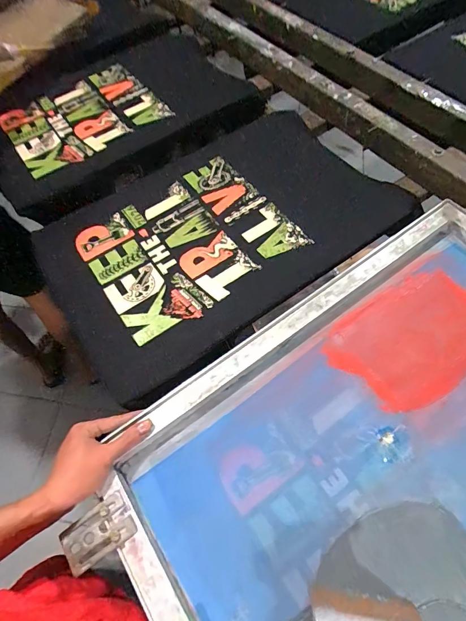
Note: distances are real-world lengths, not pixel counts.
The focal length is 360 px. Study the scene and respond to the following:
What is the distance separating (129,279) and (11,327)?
3.200ft

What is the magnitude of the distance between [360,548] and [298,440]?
134mm

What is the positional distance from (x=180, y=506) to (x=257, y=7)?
114.7 centimetres

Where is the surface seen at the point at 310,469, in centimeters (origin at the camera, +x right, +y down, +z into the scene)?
(9.9, 20.4, 45.5)

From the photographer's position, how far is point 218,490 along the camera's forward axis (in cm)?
44.8

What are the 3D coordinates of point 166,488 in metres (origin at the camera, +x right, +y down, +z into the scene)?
(-0.085, 0.228, 0.455)

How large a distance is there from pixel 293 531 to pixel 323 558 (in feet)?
0.137

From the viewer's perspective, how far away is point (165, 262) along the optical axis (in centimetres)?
63.1

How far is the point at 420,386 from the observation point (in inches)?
19.41

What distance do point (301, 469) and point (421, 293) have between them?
331 mm

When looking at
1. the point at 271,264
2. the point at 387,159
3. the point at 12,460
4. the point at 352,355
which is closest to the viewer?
the point at 352,355

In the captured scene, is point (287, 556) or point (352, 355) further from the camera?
point (352, 355)

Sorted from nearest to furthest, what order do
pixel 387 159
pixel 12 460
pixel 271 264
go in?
pixel 271 264 → pixel 387 159 → pixel 12 460

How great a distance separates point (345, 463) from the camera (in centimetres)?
45.6

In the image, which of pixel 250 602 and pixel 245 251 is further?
pixel 245 251

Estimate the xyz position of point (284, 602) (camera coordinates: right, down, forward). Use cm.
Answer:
(5.7, 32.4, 39.5)

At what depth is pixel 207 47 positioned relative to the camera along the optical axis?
3.518ft

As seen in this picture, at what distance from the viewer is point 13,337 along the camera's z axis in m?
1.376

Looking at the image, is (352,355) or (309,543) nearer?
(309,543)

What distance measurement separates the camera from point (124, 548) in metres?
0.410

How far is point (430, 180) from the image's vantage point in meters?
0.678

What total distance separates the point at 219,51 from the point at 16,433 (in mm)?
1821

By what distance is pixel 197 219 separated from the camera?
677 millimetres
